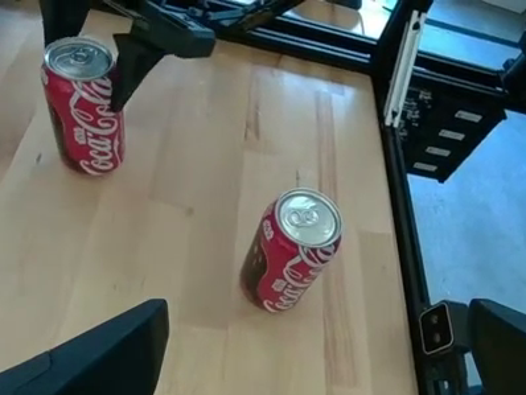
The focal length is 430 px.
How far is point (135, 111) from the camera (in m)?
0.507
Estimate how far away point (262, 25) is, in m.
0.633
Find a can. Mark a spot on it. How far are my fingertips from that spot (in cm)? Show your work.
Where the fingertips would meet: at (313, 317), depth ≈ 11.0 cm
Can: at (294, 246), depth ≈ 32.3 cm
Ahead = object depth - fingertip depth = 32.3 - 11.0 = 21.3 cm
Right of the fingertips ≈ 0.5 cm
Down from the fingertips ≈ -1.6 cm
Distance = √(ahead² + right² + down²) = √(21.3² + 0.5² + (-1.6)²) = 21.4 cm
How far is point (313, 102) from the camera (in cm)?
59.9
